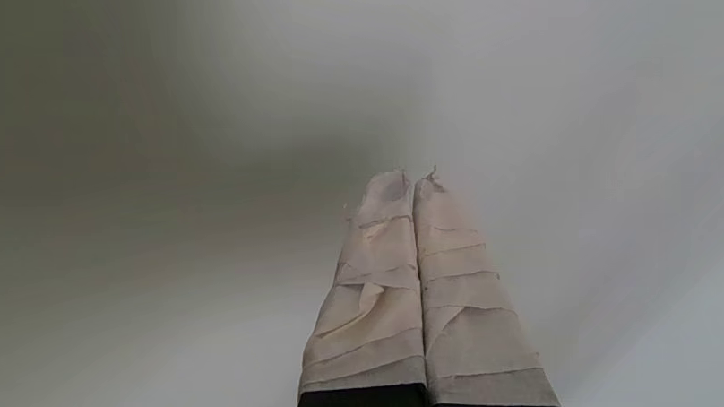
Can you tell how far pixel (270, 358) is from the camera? About 298 mm.
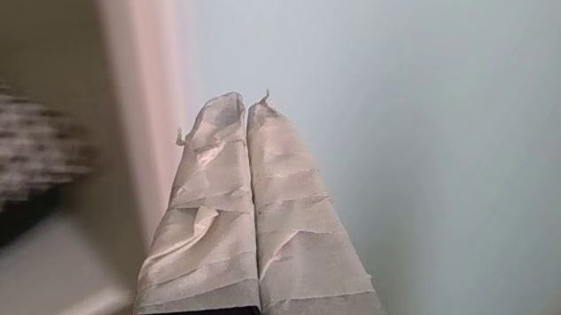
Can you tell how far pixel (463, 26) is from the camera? About 449 mm.
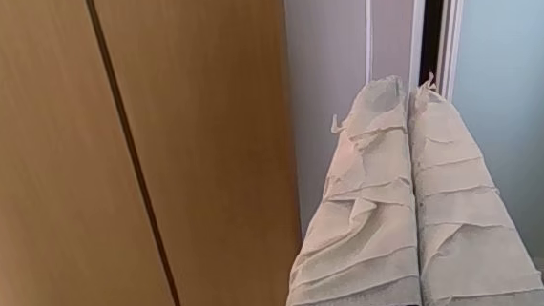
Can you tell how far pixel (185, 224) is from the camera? About 729 mm.
